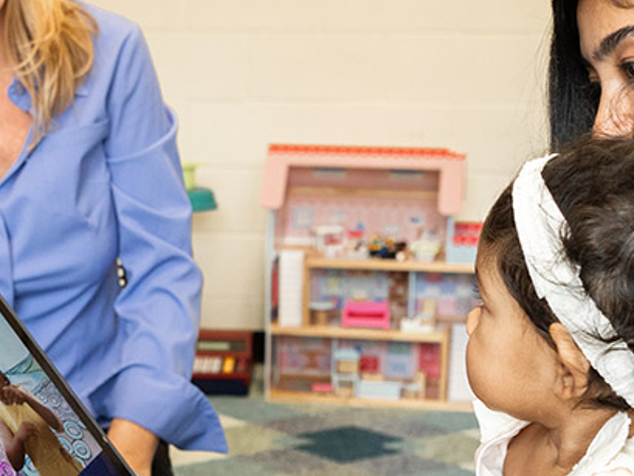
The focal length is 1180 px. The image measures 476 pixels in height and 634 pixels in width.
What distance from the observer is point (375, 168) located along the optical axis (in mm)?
3739

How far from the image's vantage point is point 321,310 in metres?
3.82

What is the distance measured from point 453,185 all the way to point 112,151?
2093 millimetres

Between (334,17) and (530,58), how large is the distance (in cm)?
62

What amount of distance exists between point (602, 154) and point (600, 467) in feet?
0.73

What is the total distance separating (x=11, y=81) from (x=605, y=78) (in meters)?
0.92

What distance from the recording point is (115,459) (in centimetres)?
110

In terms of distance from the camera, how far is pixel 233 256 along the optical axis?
3968 mm

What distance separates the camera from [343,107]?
3.86m

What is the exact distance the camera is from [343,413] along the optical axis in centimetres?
365

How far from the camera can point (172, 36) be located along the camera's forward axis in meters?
3.84

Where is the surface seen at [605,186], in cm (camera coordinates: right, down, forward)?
(20, -3, 85)

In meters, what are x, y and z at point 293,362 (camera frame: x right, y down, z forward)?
(-0.08, 0.40, 3.85)

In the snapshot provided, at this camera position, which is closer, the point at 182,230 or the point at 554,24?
the point at 554,24

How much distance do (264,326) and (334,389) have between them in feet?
1.21

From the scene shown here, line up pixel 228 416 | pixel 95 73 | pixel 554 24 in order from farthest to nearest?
pixel 228 416 > pixel 95 73 > pixel 554 24

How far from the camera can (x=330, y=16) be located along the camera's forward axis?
381cm

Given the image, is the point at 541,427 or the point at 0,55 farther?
the point at 0,55

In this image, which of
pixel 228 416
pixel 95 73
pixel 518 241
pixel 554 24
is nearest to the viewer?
pixel 518 241

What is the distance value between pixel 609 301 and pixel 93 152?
0.99 metres

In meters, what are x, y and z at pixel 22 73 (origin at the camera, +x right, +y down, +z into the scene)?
(-0.41, -0.23, 1.62)

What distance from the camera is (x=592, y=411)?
942 millimetres

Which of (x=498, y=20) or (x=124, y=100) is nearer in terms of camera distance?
(x=124, y=100)
